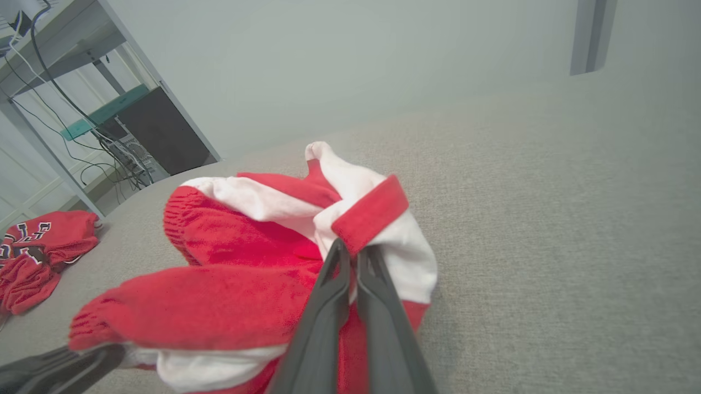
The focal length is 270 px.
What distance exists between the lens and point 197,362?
8.4cm

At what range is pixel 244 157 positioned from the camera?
455 millimetres

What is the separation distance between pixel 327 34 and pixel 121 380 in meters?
0.647

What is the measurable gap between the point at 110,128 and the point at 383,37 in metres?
1.282

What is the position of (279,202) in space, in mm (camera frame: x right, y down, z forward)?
(-32, 3, 123)

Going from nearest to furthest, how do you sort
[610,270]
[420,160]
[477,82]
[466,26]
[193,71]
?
[610,270] < [420,160] < [466,26] < [477,82] < [193,71]

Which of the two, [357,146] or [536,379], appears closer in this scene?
[536,379]

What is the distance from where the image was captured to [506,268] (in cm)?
15.1

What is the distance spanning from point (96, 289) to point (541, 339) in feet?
1.351

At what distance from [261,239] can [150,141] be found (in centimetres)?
159.4

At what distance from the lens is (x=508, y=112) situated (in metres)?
0.283

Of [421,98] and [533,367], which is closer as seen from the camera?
[533,367]

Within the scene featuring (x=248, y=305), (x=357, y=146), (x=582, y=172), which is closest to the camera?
(x=248, y=305)

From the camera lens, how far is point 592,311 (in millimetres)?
122

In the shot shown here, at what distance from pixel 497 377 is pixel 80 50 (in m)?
1.705

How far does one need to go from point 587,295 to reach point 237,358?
0.524 feet

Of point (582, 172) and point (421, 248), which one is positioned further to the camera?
point (582, 172)

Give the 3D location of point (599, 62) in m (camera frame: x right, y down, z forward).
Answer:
(0.491, -0.266, 0.537)

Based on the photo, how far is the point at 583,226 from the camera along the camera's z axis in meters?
0.155

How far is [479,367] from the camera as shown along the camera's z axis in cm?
12.0

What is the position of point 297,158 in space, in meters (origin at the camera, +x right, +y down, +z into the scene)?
(-0.071, -0.050, 0.365)

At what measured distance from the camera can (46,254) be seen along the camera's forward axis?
0.356 m

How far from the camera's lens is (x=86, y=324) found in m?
0.087
